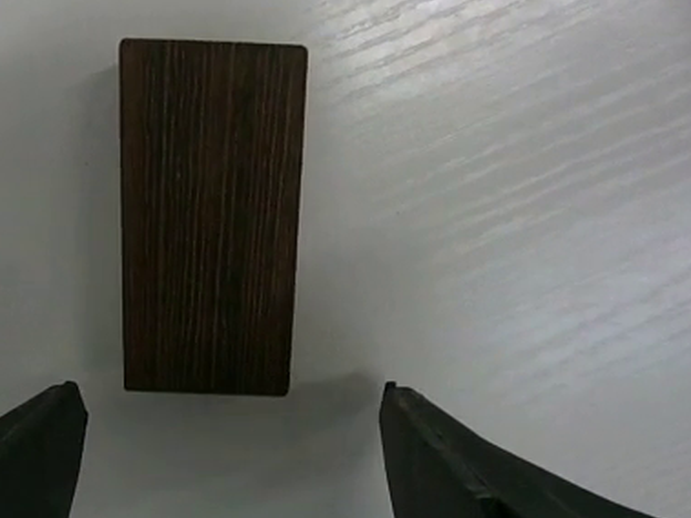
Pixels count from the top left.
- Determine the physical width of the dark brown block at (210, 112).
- 2.9 centimeters.
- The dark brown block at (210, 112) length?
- 5.8 centimeters.
